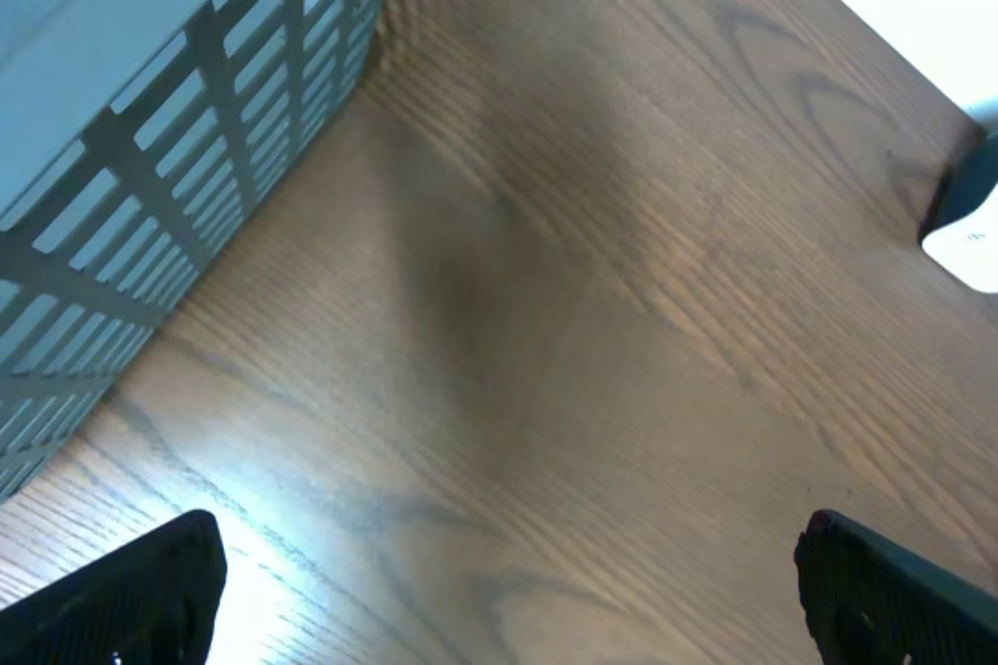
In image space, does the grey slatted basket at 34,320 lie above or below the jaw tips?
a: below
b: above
b: above

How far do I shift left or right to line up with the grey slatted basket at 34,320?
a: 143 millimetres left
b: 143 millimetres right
a: 143 millimetres left

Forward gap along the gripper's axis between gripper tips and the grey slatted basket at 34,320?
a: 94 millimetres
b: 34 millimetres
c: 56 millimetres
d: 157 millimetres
a: 94 millimetres

